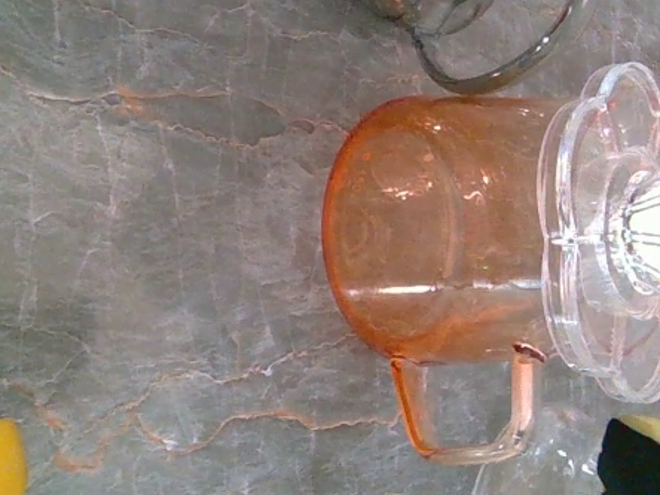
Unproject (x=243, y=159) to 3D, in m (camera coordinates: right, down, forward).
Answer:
(-0.029, -0.029, 0.193)

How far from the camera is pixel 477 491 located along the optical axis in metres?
0.277

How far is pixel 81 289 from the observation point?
0.159 metres

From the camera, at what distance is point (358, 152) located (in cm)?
20.0

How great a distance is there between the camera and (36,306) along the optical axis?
5.94 inches

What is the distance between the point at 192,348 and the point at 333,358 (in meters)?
0.059

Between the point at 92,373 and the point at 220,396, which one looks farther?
the point at 220,396

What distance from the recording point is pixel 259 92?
19.7 cm

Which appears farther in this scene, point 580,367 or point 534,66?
point 534,66

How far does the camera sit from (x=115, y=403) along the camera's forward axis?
165 mm

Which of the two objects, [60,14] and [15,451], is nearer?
[15,451]

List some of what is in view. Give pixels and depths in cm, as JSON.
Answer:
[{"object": "sharply focused orange cup", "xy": [428, 231], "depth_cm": 18.0}]

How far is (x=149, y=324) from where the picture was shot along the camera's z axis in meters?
0.172

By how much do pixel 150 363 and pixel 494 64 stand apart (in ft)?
0.708

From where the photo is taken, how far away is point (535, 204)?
0.154m

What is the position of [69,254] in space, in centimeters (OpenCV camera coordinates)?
(-7.1, 0.2, 15.6)

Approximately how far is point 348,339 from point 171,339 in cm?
7.3

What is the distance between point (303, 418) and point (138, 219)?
0.093 m
